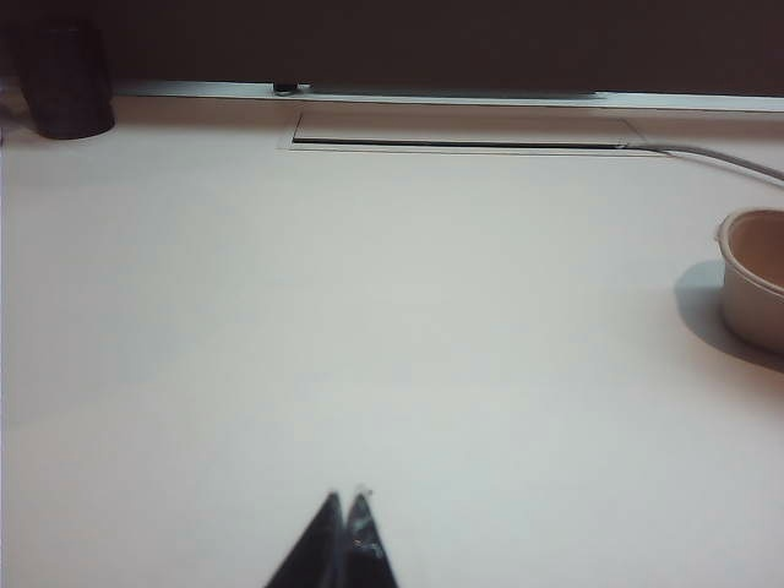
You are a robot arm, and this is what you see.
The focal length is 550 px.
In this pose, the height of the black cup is 100 mm.
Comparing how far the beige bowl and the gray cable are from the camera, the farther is the gray cable.
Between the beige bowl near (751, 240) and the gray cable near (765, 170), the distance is 236 mm.
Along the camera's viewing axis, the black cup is 529 mm out.
